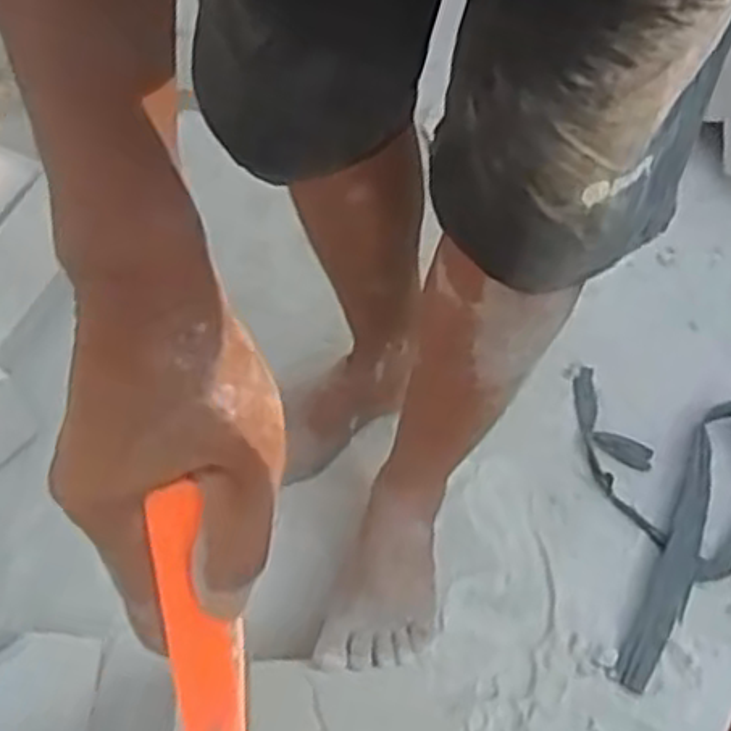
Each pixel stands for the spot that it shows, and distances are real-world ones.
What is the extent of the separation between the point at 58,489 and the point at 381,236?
21.30 inches

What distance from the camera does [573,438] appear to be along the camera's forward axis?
112.6cm

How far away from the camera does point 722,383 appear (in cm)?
117.8

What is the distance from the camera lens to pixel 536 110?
57.8cm

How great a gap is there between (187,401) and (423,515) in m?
0.658

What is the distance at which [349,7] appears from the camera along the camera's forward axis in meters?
0.651

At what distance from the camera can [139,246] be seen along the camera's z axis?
0.329 meters

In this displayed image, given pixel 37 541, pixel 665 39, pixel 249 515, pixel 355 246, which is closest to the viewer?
pixel 249 515

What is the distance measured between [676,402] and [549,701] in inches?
14.79

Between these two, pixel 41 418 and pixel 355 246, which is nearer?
pixel 355 246

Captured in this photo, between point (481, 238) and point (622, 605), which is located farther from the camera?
point (622, 605)

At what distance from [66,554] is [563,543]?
1.633ft

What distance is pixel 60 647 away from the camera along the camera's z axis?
0.917 meters

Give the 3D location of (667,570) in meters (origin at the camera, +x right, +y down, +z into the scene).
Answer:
(0.302, 0.205, 1.044)

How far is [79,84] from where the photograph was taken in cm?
33.2

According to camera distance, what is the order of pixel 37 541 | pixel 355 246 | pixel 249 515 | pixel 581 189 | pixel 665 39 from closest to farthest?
pixel 249 515 < pixel 665 39 < pixel 581 189 < pixel 355 246 < pixel 37 541

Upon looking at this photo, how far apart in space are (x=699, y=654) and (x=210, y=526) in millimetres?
813

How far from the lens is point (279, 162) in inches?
27.60

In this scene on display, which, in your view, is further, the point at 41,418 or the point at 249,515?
the point at 41,418

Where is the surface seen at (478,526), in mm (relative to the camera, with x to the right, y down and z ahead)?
(116, 166, 1059)

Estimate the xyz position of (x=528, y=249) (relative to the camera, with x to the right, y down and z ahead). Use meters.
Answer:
(0.104, -0.075, 0.652)

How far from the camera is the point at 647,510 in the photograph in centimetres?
107.7

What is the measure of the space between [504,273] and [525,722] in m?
0.476
